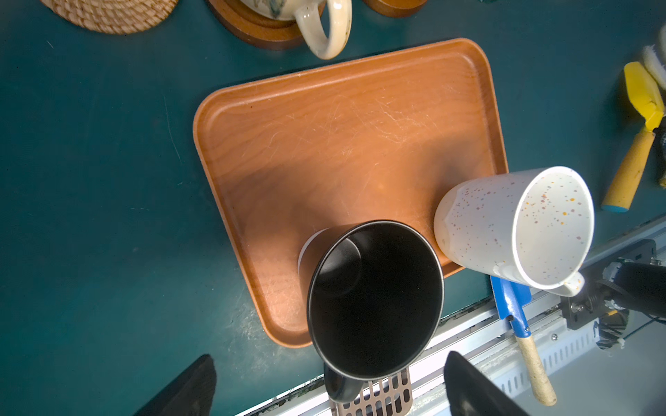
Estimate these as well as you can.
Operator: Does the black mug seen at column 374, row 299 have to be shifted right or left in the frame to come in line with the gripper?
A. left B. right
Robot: A
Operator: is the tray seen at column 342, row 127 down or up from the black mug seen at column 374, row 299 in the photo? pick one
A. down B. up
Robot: B
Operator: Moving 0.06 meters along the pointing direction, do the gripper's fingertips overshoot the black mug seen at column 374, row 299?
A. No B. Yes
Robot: A
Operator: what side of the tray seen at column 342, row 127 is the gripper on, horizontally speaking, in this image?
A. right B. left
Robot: B
